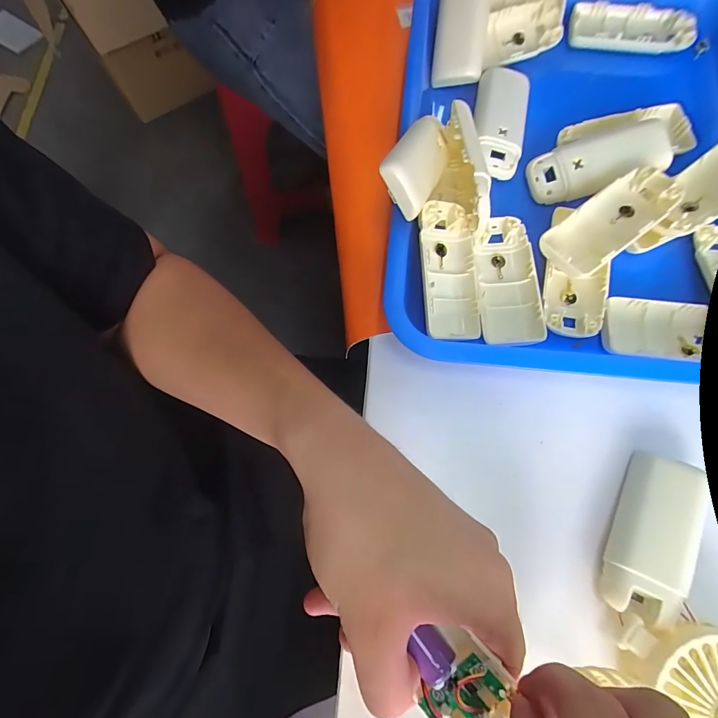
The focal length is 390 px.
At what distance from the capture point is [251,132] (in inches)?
38.78

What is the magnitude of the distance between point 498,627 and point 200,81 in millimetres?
1403

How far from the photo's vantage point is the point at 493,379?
293 millimetres

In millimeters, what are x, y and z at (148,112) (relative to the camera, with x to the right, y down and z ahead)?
(-694, -812, 1264)

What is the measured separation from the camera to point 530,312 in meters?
0.300

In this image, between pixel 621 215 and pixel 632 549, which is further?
pixel 621 215

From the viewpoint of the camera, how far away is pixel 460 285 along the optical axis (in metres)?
0.303

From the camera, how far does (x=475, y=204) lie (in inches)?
10.85

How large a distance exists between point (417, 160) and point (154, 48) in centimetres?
129.8

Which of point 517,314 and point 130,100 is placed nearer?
point 517,314

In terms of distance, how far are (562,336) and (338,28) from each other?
48.0cm

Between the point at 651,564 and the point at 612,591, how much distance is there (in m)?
0.029

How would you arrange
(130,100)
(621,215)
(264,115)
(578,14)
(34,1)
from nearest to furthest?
(621,215)
(578,14)
(264,115)
(34,1)
(130,100)

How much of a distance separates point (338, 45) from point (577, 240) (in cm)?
44.1

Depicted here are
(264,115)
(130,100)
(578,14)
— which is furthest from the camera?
(130,100)

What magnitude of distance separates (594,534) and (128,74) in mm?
1634

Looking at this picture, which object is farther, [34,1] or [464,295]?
[34,1]

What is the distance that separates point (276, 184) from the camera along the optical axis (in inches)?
43.71

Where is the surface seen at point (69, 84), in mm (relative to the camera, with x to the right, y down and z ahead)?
(-959, -908, 1262)

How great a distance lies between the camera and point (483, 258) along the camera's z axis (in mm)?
320

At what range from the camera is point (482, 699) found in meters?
0.166

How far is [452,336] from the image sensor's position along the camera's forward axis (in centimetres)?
28.6

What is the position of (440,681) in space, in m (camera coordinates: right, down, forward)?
(0.036, 0.145, 0.172)
